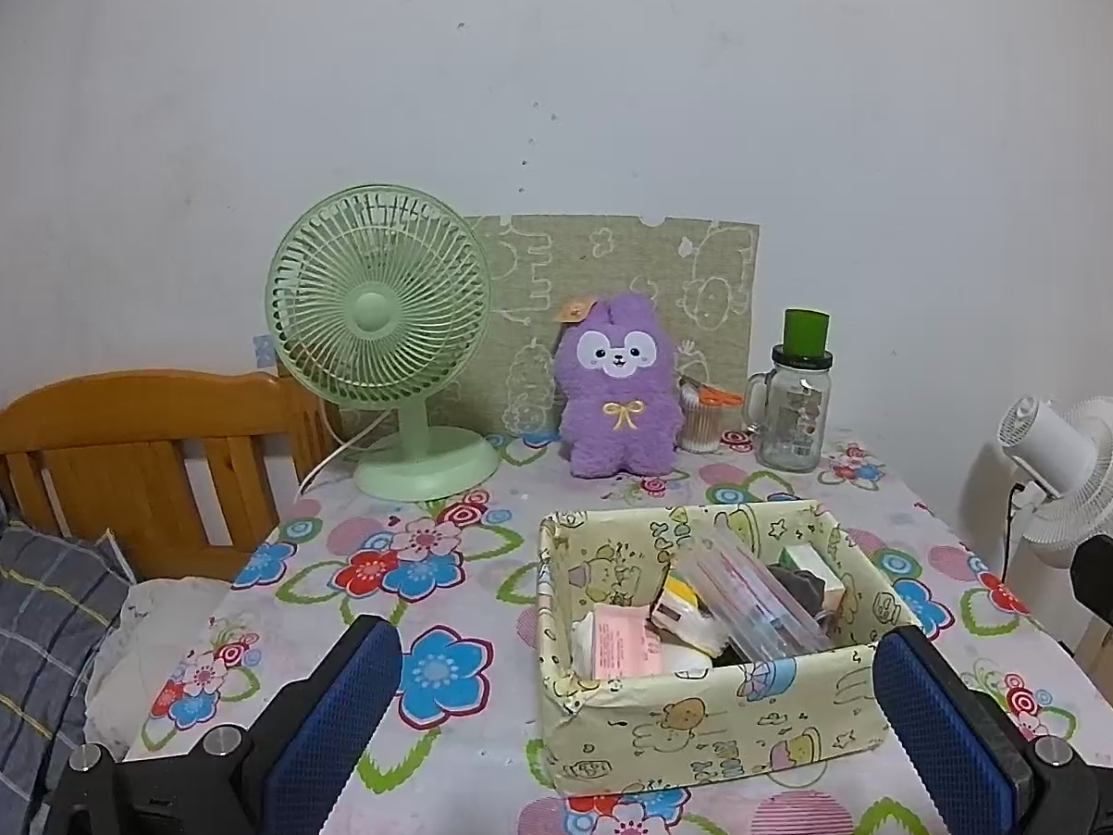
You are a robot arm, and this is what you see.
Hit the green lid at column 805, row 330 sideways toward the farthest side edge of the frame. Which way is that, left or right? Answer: left
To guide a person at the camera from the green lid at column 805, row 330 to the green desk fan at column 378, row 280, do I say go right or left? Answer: left
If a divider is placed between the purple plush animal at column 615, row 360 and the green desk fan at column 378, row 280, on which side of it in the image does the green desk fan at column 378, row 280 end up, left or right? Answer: left
